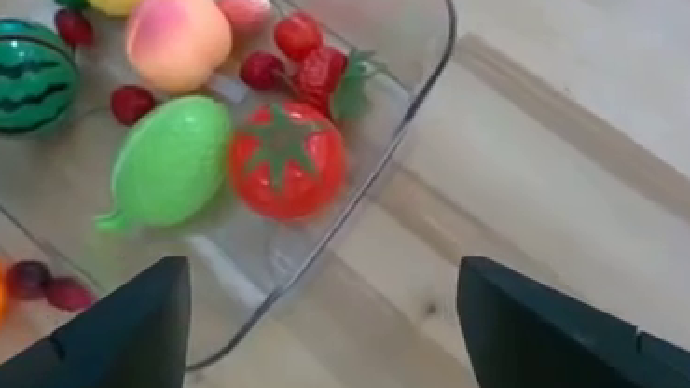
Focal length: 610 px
Where would you grab the small red cherry @ (133, 99), its left or right side, to pull it out toward the nearest side edge of the image?
Answer:
left
Turn the picture upside down. Is the green fruit @ (166, 172) now to the right or left of the tomato @ (288, 155)?
Answer:
right
Suppose the small red cherry @ (133, 99) was accidentally set down in the tomato @ (288, 155)'s spot. To return it, should it go right or left in this view?
Answer:
left
